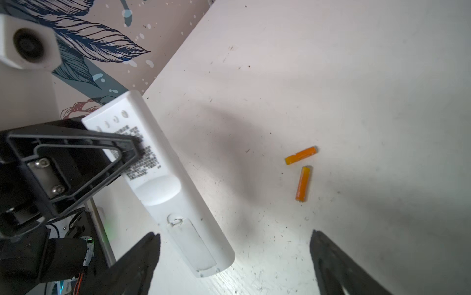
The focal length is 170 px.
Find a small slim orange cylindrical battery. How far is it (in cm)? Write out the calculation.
Location: (306, 170)
Edge pixels: (299, 201), (306, 166)
Span in pixels = sqrt((306 - 299)^2 + (201 - 166)^2) = 36 px
True span: about 4.3 cm
Depth = focal length * true span / span in pixels = 170 * 4.3 / 36 = 20.3 cm
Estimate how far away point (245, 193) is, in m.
0.25
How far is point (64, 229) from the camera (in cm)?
39.2
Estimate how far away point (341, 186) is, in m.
0.20
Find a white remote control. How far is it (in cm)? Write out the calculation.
Location: (157, 178)
Edge pixels: (108, 103), (213, 274)
Span in pixels = sqrt((213 - 108)^2 + (274 - 103)^2) = 201 px
True span: about 16.6 cm
Depth = focal length * true span / span in pixels = 170 * 16.6 / 201 = 14.0 cm
